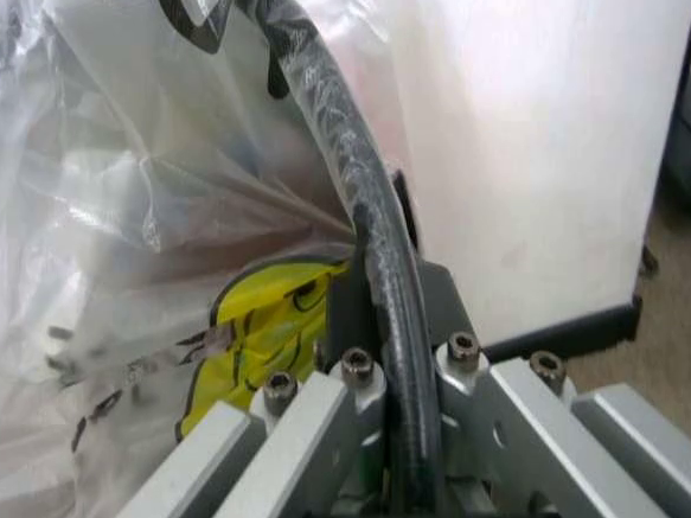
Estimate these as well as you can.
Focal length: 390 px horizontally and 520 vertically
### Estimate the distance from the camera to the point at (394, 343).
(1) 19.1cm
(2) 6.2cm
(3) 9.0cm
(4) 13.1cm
3

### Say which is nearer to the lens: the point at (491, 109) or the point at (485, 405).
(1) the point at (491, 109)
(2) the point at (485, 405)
2

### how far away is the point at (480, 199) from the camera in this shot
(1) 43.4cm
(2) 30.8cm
1

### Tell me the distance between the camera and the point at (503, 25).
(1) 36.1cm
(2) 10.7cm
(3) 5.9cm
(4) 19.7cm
1

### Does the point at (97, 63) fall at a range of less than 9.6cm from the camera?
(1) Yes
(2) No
2

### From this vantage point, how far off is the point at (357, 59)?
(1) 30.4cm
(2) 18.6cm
1

